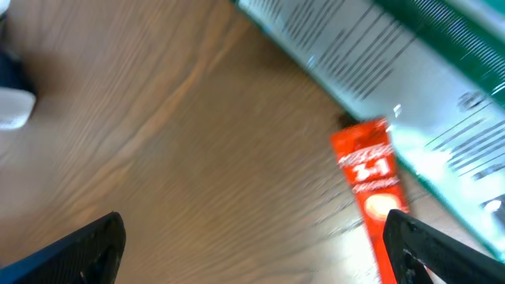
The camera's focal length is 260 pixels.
(1) Do I correct left or right to get aligned with the orange packet?
Options: left | right
Solution: right
(2) How far forward of the tool tip is the orange packet, along the tool axis?
Options: 7 cm | 4 cm
Solution: 7 cm
